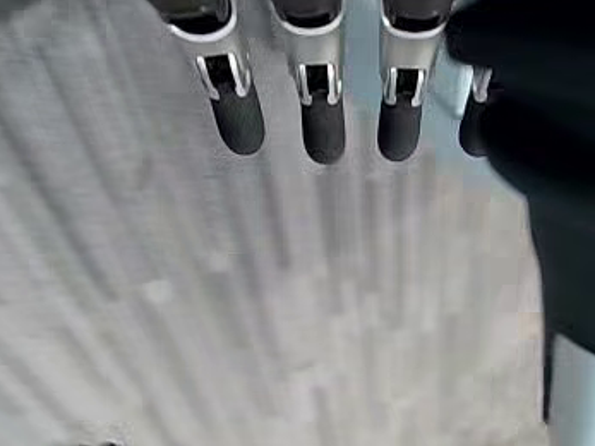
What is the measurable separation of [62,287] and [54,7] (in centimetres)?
37.6

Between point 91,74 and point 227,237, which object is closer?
point 91,74

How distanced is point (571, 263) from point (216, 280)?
0.922 m

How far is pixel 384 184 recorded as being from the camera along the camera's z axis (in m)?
1.043

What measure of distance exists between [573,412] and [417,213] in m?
1.106

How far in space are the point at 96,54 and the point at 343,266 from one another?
0.598 meters

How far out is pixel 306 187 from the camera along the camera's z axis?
951mm

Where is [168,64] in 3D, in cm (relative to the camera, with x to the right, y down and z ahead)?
(-15.7, -19.8, 73.8)

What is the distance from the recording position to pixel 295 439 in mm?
1372

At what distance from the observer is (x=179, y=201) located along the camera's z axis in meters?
0.848

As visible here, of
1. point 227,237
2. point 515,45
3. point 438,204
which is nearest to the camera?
point 515,45

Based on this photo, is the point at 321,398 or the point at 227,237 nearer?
the point at 227,237

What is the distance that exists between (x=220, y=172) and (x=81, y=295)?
0.271 meters

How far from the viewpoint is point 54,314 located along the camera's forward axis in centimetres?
84.7

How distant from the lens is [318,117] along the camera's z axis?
0.539 feet

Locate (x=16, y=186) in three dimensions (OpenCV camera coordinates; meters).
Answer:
(-0.333, -0.041, 0.729)

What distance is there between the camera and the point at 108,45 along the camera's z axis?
0.693 metres

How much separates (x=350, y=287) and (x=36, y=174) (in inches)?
24.97

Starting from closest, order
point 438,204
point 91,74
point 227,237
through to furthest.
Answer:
point 91,74, point 227,237, point 438,204

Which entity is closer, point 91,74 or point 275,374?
point 91,74

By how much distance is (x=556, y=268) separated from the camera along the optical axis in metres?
0.057

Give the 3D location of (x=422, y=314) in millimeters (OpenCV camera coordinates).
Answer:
(334, 247, 1389)

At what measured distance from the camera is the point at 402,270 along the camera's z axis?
1.229 metres
